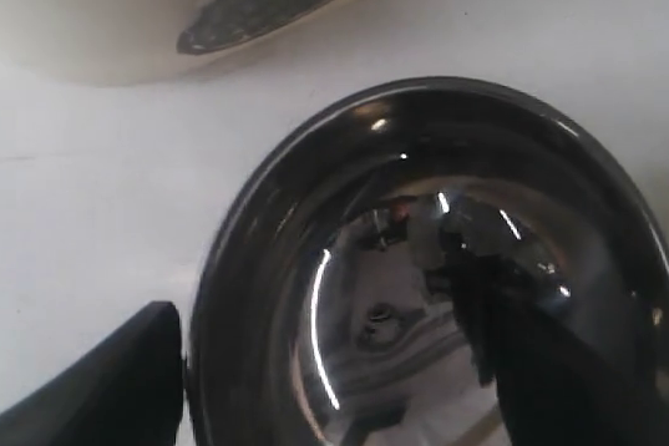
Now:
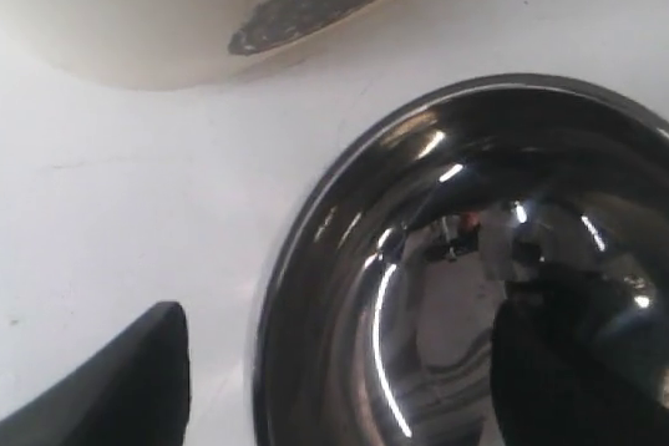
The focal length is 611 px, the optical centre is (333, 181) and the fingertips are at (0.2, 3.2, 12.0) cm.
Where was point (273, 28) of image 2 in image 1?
[220, 29]
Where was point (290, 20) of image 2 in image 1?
[237, 22]
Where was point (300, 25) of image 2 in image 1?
[248, 28]
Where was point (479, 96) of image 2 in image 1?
[406, 96]
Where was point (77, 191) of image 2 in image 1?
[33, 182]
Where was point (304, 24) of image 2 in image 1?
[252, 27]
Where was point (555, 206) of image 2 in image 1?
[474, 199]
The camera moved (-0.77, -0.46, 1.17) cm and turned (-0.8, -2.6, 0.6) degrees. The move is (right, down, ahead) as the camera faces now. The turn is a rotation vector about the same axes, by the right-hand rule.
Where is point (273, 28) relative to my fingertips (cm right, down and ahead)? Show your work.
Match in image 1: (220, 29)
Lens distortion: small
Without the rotation = (220, 29) rotated by (0.8, 2.6, -0.6) degrees = (246, 22)
Shift in x = 246 − 273 = -27 px
Pixels from centre = 246 − 333 = -87 px
Depth = (focal length × move right − pixels from centre × move ahead) ÷ shift = (611 × (-0.77) − (-87) × 1.17) ÷ (-27) = (-470.47 − (-101.79)) ÷ (-27) = -368.68 ÷ (-27) = 13.7 cm
Right of the camera = (x − centre x) × depth ÷ focal length = (273 − 333) × 13.7 ÷ 611 = -1.3 cm
Down from the camera = (y − centre y) × depth ÷ focal length = (28 − 181) × 13.7 ÷ 611 = -3.4 cm
From the fingertips = (right, down, depth) − fingertips = (-1.3, -3.4, 13.7) − (0.2, 3.2, 12.0) = (-1.5, -6.6, 1.7) cm
Would closing now pinch that exact spot? no
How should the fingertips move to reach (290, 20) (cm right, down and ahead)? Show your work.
Match in image 1: (237, 22)
Lens distortion: small
Without the rotation = (237, 22) rotated by (0.8, 2.6, -0.6) degrees = (263, 15)
Shift in x = 263 − 290 = -27 px
Pixels from centre = 263 − 333 = -70 px
Depth = (focal length × move right − pixels from centre × move ahead) ÷ shift = (611 × (-0.77) − (-70) × 1.17) ÷ (-27) = (-470.47 − (-81.9)) ÷ (-27) = -388.57 ÷ (-27) = 14.4 cm
Right of the camera = (x − centre x) × depth ÷ focal length = (290 − 333) × 14.4 ÷ 611 = -1.0 cm
Down from the camera = (y − centre y) × depth ÷ focal length = (20 − 181) × 14.4 ÷ 611 = -3.8 cm
From the fingertips = (right, down, depth) − fingertips = (-1.0, -3.8, 14.4) − (0.2, 3.2, 12.0) = (-1.2, -7.0, 2.4) cm
Would closing now pinch that exact spot? no
